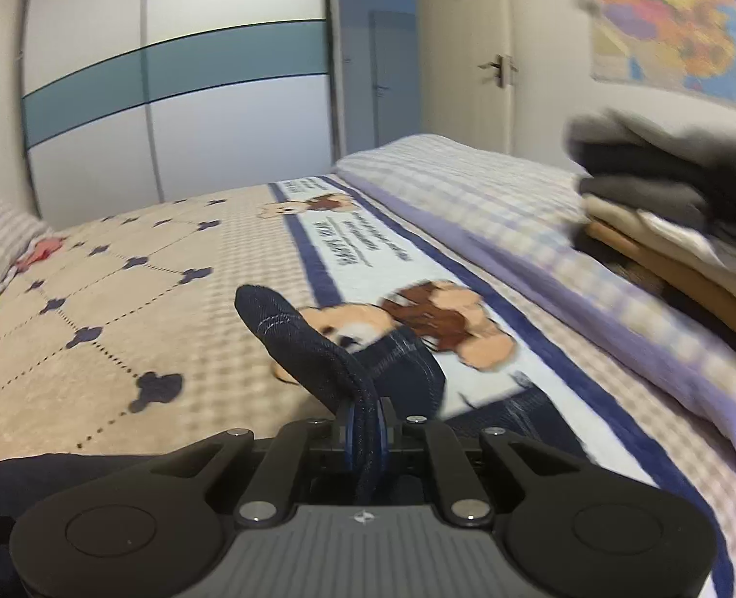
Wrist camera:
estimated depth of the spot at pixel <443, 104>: 7 ft
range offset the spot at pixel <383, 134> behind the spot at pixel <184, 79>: 7 ft
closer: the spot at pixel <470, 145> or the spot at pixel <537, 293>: The spot at pixel <537, 293>
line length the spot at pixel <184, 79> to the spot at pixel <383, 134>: 8 ft
